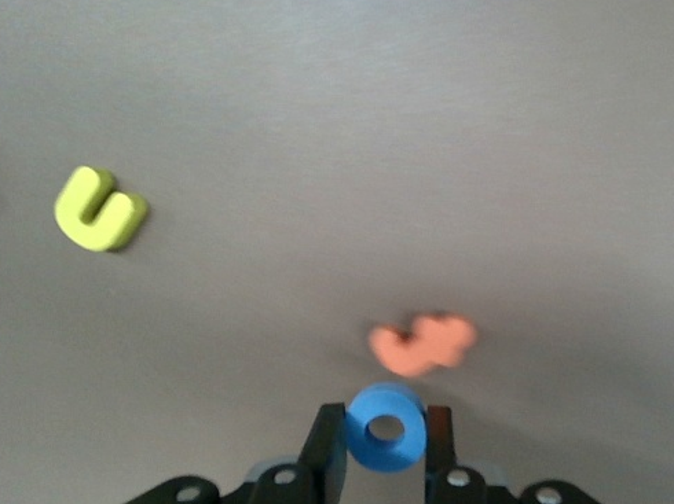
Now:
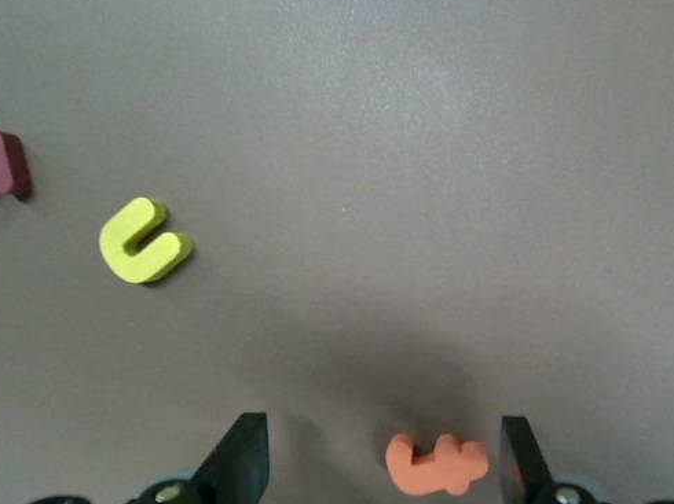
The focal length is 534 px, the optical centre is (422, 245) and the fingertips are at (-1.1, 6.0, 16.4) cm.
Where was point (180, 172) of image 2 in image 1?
[114, 136]
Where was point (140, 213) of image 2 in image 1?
[87, 182]
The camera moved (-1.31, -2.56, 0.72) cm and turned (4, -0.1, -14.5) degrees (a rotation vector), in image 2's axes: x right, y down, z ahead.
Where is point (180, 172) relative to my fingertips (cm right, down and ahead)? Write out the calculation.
Same point in image 1: (114, 136)
Lens distortion: small
With the camera's turn undone = (114, 136) rotated by (-4, 0.1, 14.5) degrees = (152, 102)
Shift in y = 102 - 172 = -70 px
Pixels from centre = 102 - 245 = -143 px
Depth = (focal length * move down - pixels from centre * move ahead) / shift = (534 * (-2.56) - (-143) * 0.72) / (-70) = (-1367.04 - (-102.96)) / (-70) = -1264.08 / (-70) = 18.1 cm
Right of the camera = (x - centre x) * depth / focal length = (180 - 422) * 18.1 / 534 = -8.2 cm
Down from the camera = (y - centre y) * depth / focal length = (172 - 245) * 18.1 / 534 = -2.5 cm
From the fingertips = (right, down, depth) - fingertips = (-8.2, -2.5, 18.1) - (-1.1, 6.0, 16.4) = (-7.1, -8.5, 1.7) cm
Between the fingers? no
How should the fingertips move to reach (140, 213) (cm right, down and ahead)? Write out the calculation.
Same point in image 1: (87, 182)
Lens distortion: small
With the camera's turn undone = (87, 182) rotated by (-4, 0.1, 14.5) degrees = (113, 139)
Shift in y = 139 - 213 = -74 px
Pixels from centre = 139 - 245 = -106 px
Depth = (focal length * move down - pixels from centre * move ahead) / shift = (534 * (-2.56) - (-106) * 0.72) / (-74) = (-1367.04 - (-76.32)) / (-74) = -1290.72 / (-74) = 17.4 cm
Right of the camera = (x - centre x) * depth / focal length = (140 - 422) * 17.4 / 534 = -9.2 cm
Down from the camera = (y - centre y) * depth / focal length = (213 - 245) * 17.4 / 534 = -1.0 cm
From the fingertips = (right, down, depth) - fingertips = (-9.2, -1.0, 17.4) - (-1.1, 6.0, 16.4) = (-8.1, -7.0, 1.0) cm
Between the fingers? no
